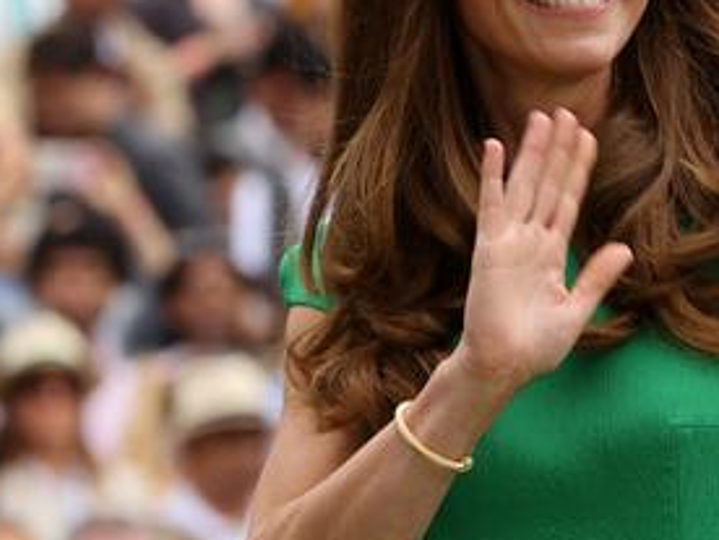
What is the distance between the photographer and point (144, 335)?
1237 cm

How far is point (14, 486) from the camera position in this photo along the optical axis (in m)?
10.8

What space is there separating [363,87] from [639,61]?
0.90 feet

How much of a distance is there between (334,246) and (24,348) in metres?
7.14

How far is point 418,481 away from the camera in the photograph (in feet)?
11.8

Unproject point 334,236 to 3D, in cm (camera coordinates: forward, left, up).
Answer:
(391, 2, 3)

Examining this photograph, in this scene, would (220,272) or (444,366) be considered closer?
(444,366)

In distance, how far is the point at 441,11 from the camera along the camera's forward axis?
3946 mm

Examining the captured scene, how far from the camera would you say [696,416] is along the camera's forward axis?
3.70 m

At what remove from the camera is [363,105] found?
4025mm

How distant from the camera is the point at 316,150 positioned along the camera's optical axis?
419 cm

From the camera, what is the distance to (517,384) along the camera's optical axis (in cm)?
358

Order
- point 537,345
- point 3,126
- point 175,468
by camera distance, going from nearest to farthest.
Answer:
point 537,345
point 175,468
point 3,126

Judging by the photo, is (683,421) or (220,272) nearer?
(683,421)

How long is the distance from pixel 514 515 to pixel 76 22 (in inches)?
395

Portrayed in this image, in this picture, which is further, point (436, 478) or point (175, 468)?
point (175, 468)

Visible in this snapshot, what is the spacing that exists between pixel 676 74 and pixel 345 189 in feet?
1.07

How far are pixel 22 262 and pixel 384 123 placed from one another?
8.48m

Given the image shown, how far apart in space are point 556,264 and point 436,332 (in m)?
0.25

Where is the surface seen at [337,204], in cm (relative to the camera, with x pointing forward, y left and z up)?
(394, 2, 6)

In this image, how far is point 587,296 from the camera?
358 cm

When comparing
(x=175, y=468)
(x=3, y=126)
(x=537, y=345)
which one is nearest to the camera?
(x=537, y=345)

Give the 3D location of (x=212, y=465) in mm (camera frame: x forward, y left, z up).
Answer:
(10767, 375, -498)
